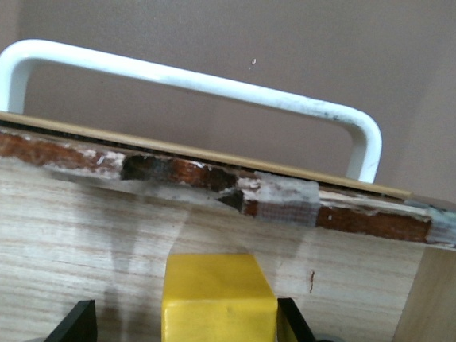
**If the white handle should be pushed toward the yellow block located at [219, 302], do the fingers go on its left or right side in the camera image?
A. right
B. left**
B.

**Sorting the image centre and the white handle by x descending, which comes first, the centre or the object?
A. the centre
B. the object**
A.

